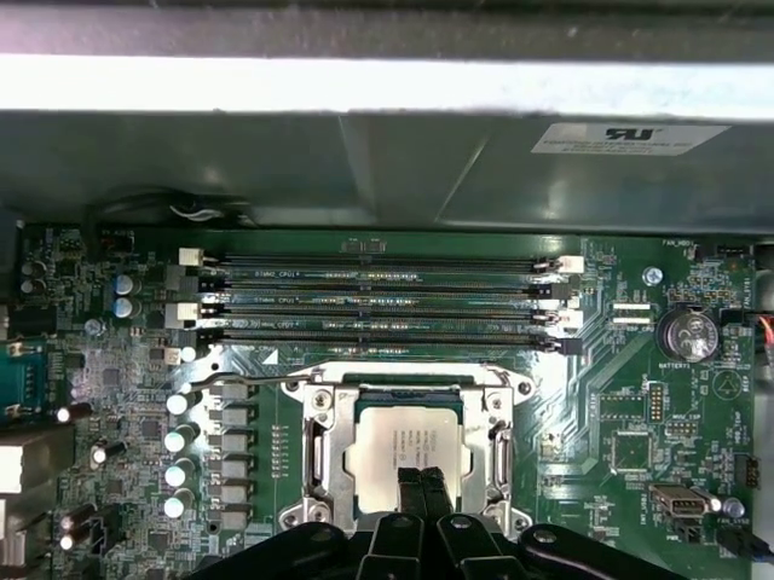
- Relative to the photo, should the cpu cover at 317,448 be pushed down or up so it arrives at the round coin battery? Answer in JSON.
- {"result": "up"}
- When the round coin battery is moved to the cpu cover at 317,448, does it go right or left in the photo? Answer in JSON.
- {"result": "left"}
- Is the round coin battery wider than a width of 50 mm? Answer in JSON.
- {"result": false}
